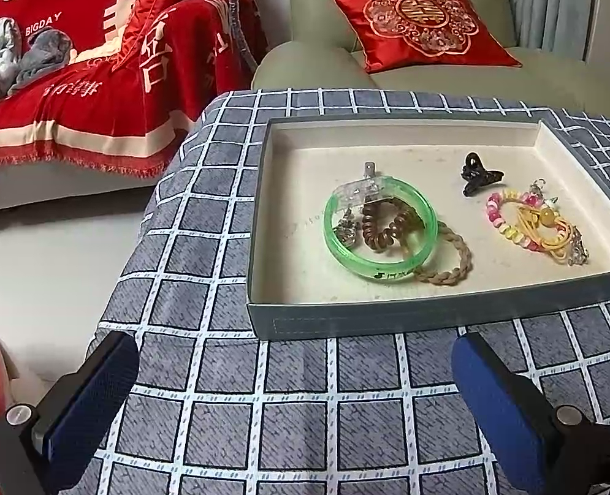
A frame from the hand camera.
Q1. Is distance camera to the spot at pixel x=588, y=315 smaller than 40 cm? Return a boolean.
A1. true

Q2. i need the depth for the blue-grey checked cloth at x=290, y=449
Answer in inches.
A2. It's about 6.7 in away.

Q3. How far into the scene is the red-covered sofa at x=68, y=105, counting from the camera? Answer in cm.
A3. 81.7 cm or so.

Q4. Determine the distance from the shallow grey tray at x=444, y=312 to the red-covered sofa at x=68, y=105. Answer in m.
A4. Looks like 1.028 m.

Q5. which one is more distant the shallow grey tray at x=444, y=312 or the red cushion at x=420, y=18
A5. The red cushion lies farther out.

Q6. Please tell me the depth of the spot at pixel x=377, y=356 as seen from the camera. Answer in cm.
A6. It's 20.3 cm away.

